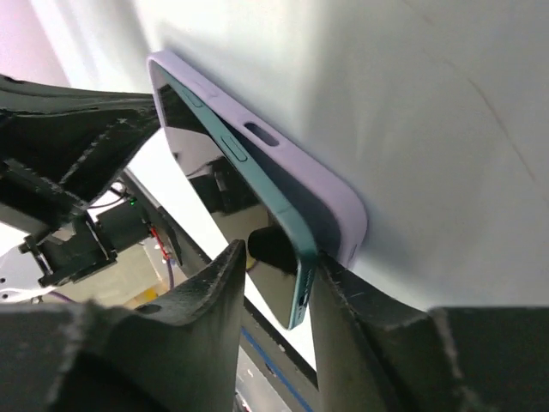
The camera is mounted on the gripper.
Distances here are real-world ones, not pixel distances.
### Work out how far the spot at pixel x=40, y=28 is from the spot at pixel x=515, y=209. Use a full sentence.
The vector from the spot at pixel x=40, y=28 to the spot at pixel x=515, y=209 has a length of 28.2 inches.

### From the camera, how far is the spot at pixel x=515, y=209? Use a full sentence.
The distance from the camera to the spot at pixel x=515, y=209 is 3.0 inches.

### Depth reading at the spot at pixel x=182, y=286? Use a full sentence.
From the look of it, the spot at pixel x=182, y=286 is 3.6 inches from the camera.

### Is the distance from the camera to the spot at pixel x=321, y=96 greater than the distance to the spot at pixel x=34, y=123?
nope

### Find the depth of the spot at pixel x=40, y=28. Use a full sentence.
From the lens, the spot at pixel x=40, y=28 is about 21.9 inches away.

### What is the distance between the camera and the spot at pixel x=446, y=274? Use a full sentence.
The camera is separated from the spot at pixel x=446, y=274 by 4.1 inches.

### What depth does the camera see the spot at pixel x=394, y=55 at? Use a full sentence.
Measured from the camera, the spot at pixel x=394, y=55 is 3.3 inches away.

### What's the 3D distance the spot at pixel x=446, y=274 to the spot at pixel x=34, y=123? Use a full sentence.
Taking depth into account, the spot at pixel x=446, y=274 and the spot at pixel x=34, y=123 are 7.9 inches apart.

